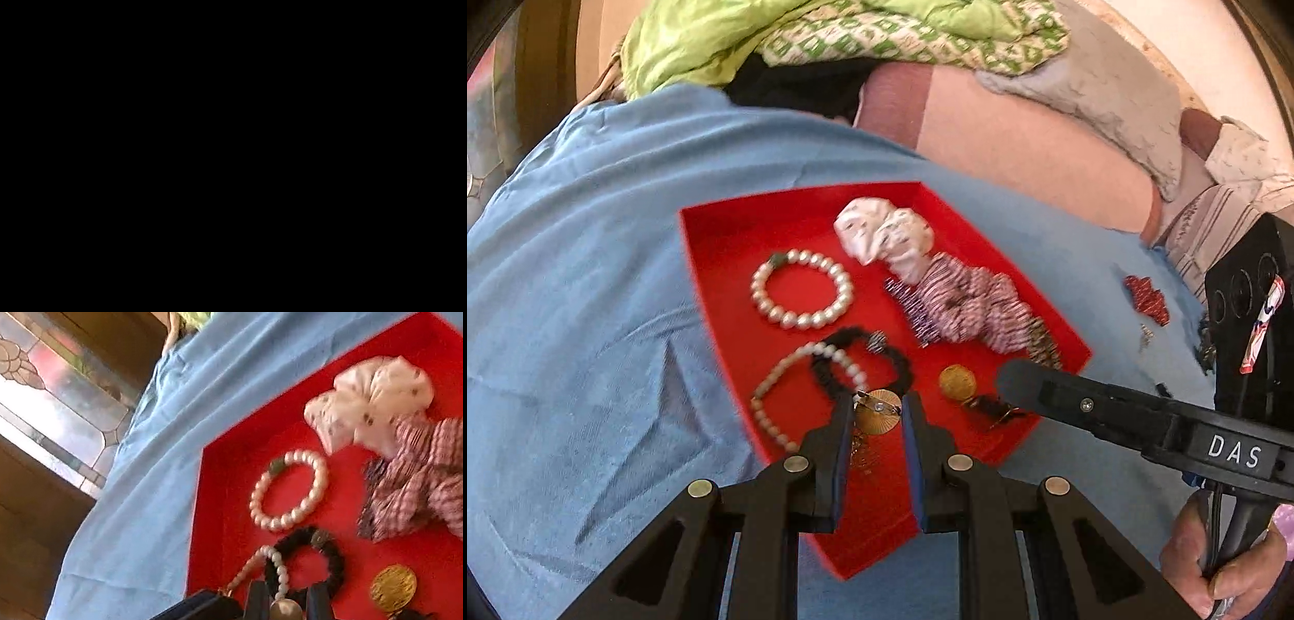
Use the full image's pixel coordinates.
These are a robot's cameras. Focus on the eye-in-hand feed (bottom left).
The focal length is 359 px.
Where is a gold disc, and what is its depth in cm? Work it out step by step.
Position in the image: (393, 586)
Edge pixels: (375, 605), (412, 570)
Size in pixels = √((412 − 375)² + (605 − 570)²) = 51 px
Actual size ≈ 2.5 cm
Distance from the camera = focal length × actual size / size in pixels = 359 × 2.5 / 51 = 17.6 cm
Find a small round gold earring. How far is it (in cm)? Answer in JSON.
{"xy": [286, 612], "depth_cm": 12.0}
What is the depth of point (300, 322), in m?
0.414
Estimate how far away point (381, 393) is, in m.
0.217
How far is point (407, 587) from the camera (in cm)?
16.6
